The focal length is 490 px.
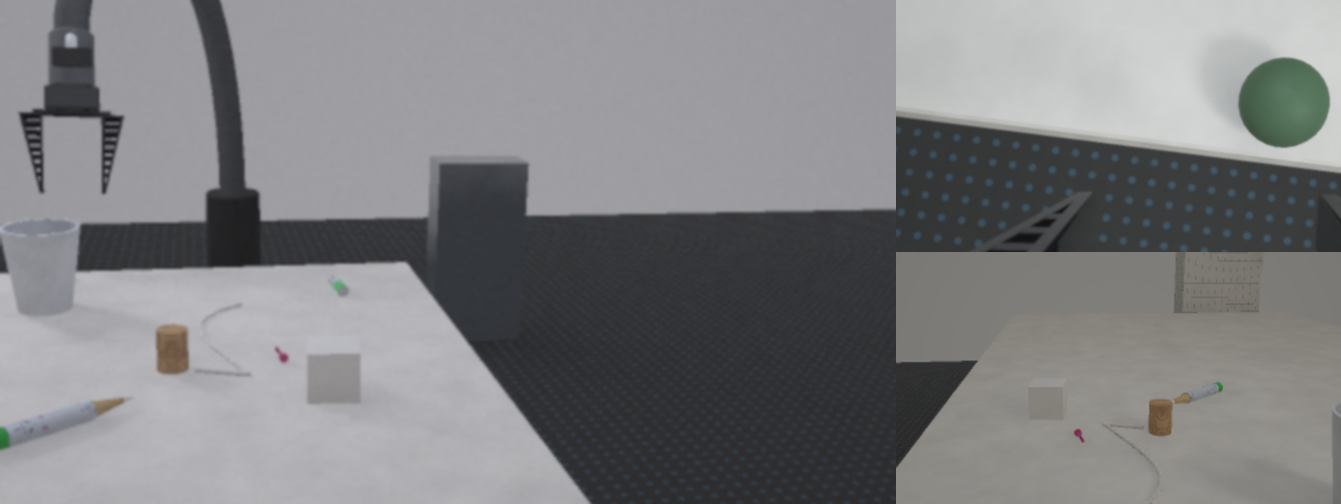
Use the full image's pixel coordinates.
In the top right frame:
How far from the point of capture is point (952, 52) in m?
0.27

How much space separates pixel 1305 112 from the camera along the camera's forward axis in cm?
20.4

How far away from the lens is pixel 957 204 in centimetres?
119.6

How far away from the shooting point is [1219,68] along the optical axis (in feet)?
0.83

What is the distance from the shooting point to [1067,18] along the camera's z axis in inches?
10.55

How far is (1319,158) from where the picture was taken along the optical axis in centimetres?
23.8

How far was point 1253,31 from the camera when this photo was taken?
9.99 inches

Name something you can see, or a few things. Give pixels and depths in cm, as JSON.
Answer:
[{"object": "ball", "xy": [1284, 102], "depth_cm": 20.4}]

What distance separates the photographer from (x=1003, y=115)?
10.38 inches

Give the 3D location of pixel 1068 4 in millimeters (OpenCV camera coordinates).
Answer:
(-25, -64, 269)
